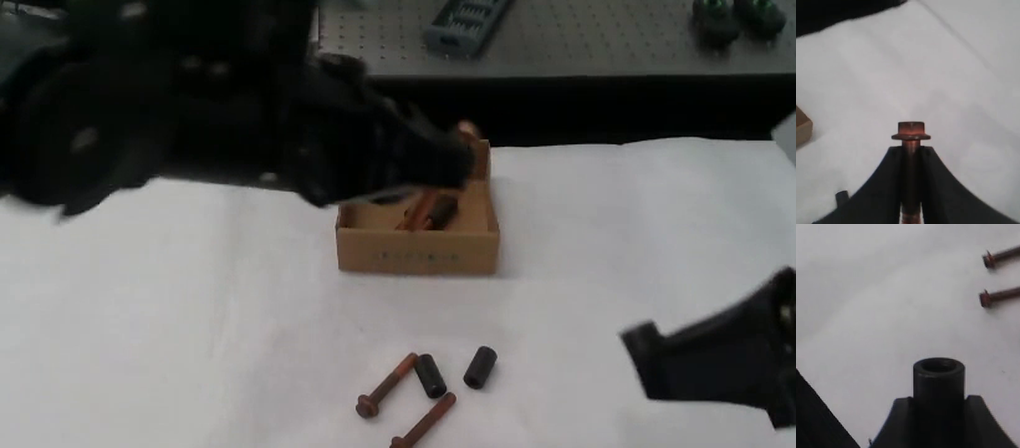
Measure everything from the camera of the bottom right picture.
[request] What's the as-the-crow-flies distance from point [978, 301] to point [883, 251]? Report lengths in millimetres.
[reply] 162
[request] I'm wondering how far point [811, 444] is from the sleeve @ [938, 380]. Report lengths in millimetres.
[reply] 354
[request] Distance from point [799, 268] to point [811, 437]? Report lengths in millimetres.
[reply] 250
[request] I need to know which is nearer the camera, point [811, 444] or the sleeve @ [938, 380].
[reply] sleeve @ [938, 380]
